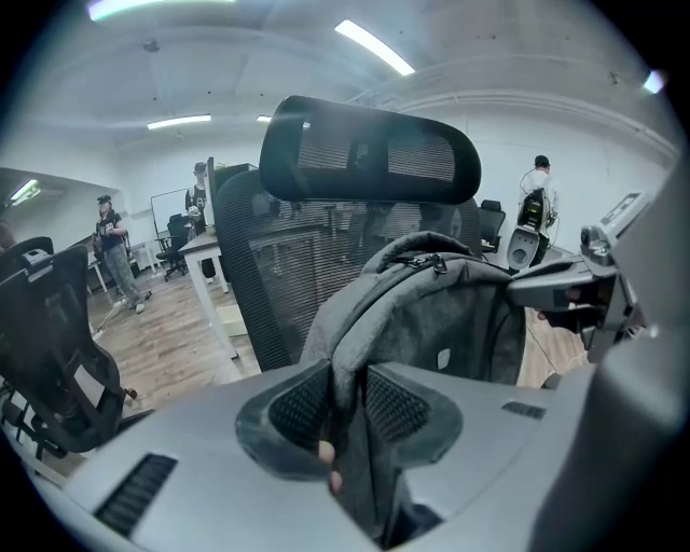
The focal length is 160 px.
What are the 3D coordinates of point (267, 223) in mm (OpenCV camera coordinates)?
(-107, -75, 209)

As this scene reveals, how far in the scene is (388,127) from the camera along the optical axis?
20.1 centimetres

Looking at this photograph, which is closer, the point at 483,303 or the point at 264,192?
the point at 483,303

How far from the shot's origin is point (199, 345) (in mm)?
979

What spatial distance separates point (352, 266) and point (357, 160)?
157mm

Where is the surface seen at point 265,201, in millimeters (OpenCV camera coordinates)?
(-112, -108, 206)

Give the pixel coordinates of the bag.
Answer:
[442,314]

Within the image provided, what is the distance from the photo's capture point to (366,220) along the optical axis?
0.800ft

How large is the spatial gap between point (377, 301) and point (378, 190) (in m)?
0.20

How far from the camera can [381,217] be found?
25.1 cm

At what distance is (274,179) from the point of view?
0.17m

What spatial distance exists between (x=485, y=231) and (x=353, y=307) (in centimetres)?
281.4

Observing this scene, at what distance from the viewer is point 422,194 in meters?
0.25

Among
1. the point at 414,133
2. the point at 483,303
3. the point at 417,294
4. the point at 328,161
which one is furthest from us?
the point at 414,133

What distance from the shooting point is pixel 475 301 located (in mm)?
135

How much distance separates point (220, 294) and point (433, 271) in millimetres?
2268

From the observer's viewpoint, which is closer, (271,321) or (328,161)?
(328,161)

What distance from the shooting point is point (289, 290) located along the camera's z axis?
226 millimetres
